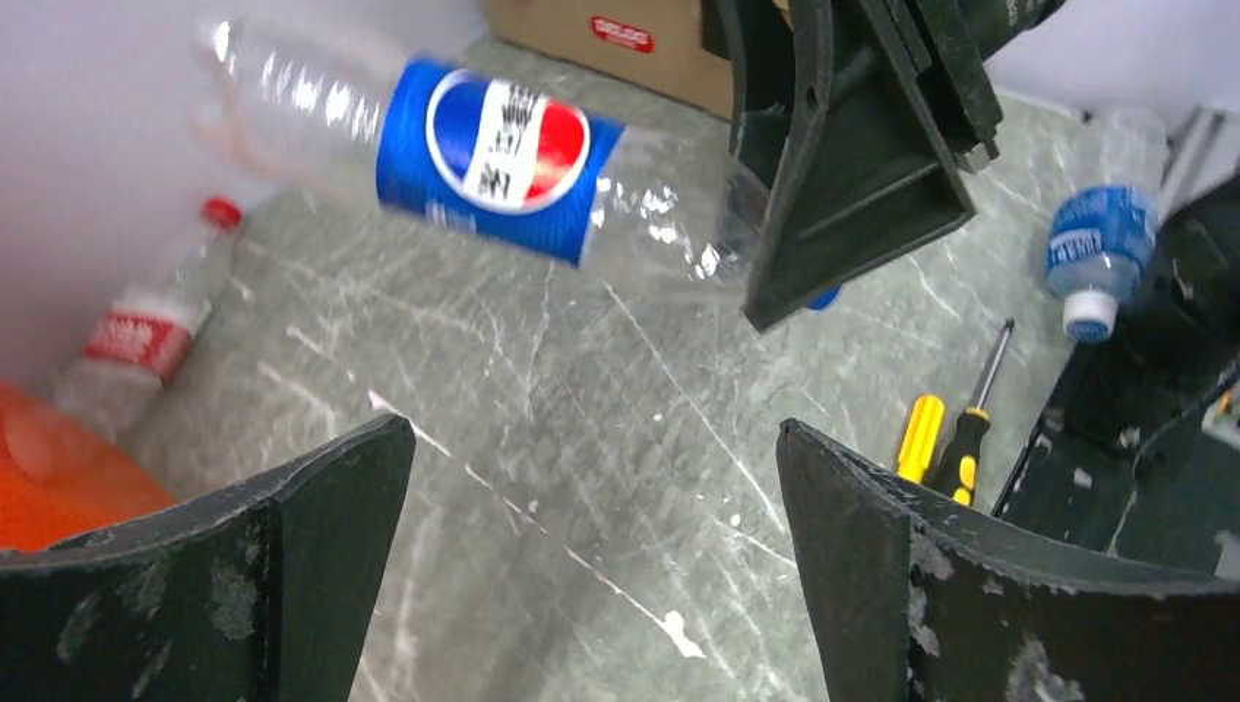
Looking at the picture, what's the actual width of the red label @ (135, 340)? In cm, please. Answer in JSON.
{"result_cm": 4.2}

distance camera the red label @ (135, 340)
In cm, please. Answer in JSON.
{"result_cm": 50.9}

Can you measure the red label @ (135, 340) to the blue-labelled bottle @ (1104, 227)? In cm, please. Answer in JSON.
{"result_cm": 75.4}

